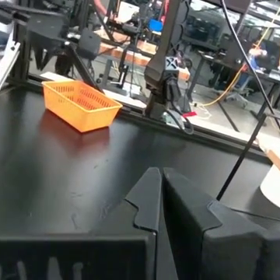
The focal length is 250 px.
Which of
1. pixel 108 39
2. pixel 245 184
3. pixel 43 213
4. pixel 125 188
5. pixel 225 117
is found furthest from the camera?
pixel 225 117

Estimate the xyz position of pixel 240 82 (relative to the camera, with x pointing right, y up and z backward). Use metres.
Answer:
(1.399, 0.805, -3.522)

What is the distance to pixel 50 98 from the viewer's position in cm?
52.2

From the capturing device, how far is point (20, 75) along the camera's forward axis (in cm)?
59.5

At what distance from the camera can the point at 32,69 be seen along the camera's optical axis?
0.65m

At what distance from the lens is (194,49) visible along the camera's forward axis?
3.53 meters

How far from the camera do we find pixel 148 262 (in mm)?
36

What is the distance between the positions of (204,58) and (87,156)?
131.37 inches

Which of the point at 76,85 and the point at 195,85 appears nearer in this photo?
the point at 76,85

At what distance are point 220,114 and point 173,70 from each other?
2.93 m

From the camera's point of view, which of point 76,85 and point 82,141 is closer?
point 82,141

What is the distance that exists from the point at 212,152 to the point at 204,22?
3383 millimetres

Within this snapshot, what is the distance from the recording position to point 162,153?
1.731 ft

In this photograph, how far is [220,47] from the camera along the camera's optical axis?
11.181 ft

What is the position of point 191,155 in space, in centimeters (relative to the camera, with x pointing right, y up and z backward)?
(11.3, -3.3, -55.7)

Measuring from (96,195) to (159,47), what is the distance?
377 millimetres

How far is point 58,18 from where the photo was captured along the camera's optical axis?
44.0 cm

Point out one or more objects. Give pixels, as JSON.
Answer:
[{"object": "lone orange basket", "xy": [80, 103]}]
